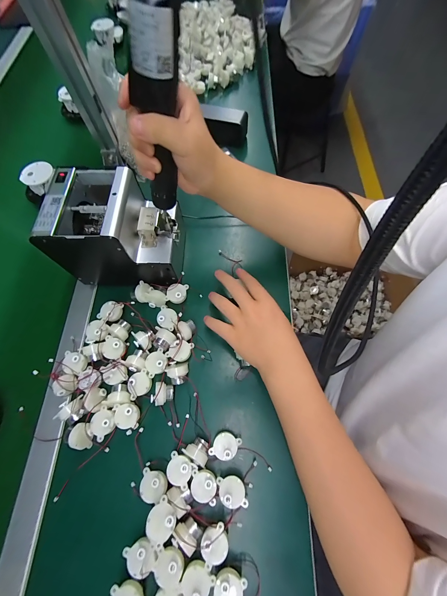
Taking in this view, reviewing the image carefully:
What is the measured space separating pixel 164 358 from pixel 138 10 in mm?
356

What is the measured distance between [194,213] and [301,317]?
0.643 meters

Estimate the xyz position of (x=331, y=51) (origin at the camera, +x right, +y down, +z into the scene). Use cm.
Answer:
(38.7, -88.5, 87.7)

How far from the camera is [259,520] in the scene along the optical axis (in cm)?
31.8

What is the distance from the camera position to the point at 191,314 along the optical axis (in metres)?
0.414

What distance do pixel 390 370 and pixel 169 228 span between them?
0.368 metres

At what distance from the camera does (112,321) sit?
400mm

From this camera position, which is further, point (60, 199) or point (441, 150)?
point (441, 150)

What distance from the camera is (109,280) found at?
43.0cm

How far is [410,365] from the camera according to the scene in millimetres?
281

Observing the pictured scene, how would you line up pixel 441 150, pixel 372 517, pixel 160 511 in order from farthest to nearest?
pixel 441 150 → pixel 160 511 → pixel 372 517

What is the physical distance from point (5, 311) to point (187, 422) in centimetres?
76.7

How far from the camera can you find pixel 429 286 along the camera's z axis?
277mm

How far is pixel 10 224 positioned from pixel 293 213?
92.0 cm

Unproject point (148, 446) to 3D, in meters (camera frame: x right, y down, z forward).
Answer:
(-0.106, 0.210, 0.347)

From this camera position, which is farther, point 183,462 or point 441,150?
point 441,150

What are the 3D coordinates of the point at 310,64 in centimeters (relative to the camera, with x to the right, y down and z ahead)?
(32.2, -86.3, 90.6)

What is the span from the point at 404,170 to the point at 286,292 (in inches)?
85.77

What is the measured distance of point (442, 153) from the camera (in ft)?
6.143

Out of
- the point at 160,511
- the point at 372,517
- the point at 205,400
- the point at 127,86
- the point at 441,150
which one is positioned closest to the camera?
the point at 127,86

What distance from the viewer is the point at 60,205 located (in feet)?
1.074

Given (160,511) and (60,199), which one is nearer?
(160,511)

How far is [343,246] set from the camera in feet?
1.205
